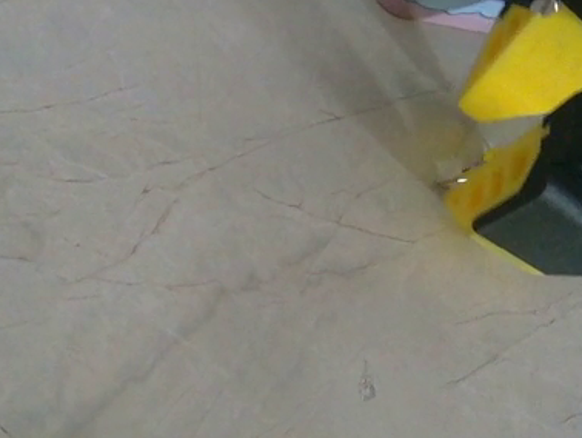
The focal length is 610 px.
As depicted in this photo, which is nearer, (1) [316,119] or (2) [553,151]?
(2) [553,151]

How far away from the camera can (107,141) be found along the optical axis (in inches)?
6.90

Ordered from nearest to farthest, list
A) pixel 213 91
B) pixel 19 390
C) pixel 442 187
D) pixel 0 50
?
1. pixel 19 390
2. pixel 0 50
3. pixel 213 91
4. pixel 442 187

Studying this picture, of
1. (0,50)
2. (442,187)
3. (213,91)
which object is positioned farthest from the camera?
(442,187)

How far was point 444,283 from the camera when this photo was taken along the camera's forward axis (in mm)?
213

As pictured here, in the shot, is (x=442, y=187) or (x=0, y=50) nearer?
(x=0, y=50)

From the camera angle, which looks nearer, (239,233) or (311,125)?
(239,233)

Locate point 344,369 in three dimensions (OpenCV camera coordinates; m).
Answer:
(0.016, 0.046, 0.184)

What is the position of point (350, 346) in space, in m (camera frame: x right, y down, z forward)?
(0.018, 0.040, 0.188)

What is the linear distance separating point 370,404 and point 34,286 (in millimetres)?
104

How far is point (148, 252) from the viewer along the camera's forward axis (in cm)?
16.9

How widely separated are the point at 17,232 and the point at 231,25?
0.333ft

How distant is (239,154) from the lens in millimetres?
194

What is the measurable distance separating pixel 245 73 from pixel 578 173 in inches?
4.23

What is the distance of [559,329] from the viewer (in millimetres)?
231

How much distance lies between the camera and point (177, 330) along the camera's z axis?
165 millimetres

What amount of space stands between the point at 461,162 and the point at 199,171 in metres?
0.107

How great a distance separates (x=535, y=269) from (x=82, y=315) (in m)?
0.142

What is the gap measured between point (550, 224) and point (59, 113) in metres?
0.141

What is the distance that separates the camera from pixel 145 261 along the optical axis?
0.168 meters

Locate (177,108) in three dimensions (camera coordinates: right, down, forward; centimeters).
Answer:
(-3.5, -3.4, 19.0)

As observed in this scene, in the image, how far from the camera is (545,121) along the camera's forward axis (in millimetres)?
172

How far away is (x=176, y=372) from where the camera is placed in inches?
6.34
